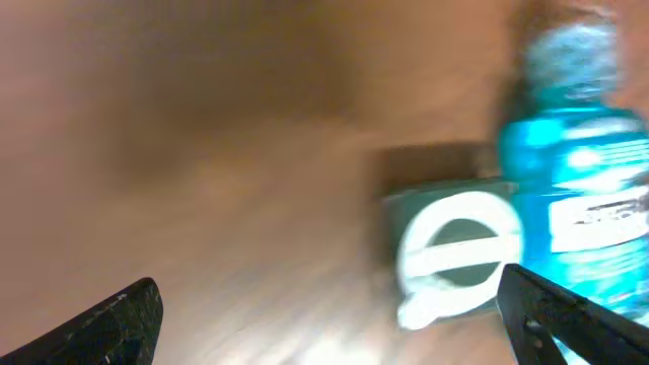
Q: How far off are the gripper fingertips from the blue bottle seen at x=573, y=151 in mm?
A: The distance separating the blue bottle seen at x=573, y=151 from the fingertips is 140 mm.
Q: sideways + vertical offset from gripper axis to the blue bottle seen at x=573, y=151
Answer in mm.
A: To center the blue bottle seen at x=573, y=151 on the tool axis, the gripper moves 117 mm to the right and 20 mm up.
